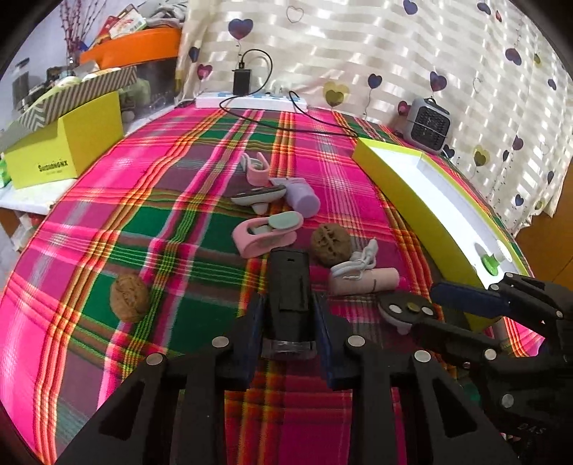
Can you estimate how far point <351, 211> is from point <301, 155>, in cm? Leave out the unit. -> 11.8
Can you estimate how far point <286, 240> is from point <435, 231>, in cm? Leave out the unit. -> 14.1
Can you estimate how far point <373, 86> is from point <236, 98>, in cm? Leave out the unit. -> 35.0
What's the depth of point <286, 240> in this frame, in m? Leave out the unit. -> 0.160
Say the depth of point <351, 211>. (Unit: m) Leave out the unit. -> 0.207
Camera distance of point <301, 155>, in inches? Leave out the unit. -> 10.8
